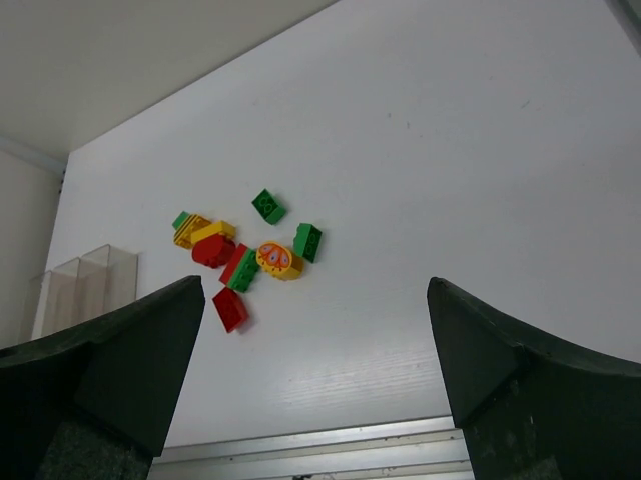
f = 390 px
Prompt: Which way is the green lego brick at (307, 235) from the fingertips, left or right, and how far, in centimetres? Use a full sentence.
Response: Seen from the wrist camera, the green lego brick at (307, 235) is offset from the fingertips by 2.4 cm to the left.

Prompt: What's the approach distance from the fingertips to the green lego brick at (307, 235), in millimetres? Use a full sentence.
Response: Ignoring sideways offset, the green lego brick at (307, 235) is ahead of the fingertips along the approach axis by 258 mm.

